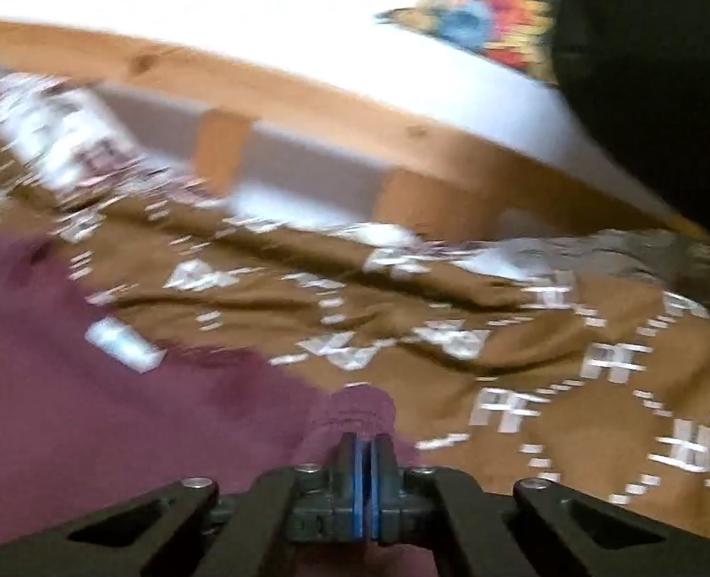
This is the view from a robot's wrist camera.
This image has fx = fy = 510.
**Compute the depth of the spot at 606,250 in camera coordinates. Give it in cm.**
about 37.6 centimeters

**I want to know how far the spot at 386,153 is from the camera. Give it in cm.**
about 47.8 centimeters

**Depth of the spot at 340,121 from the viewer? Give it in cm.**
about 47.1 centimeters

